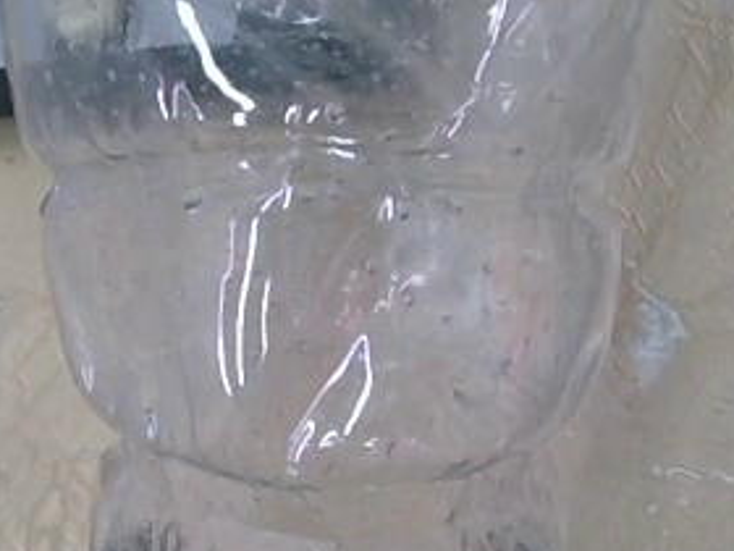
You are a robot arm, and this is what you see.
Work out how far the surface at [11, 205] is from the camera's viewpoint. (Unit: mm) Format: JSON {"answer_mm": 345}
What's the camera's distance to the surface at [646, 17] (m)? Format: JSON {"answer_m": 0.295}
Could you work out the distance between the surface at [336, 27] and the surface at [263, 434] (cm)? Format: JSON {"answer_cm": 3.1}
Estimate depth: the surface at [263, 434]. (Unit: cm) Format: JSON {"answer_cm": 7.8}
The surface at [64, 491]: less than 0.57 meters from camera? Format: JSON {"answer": true}
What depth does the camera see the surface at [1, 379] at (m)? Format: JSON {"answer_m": 0.328}
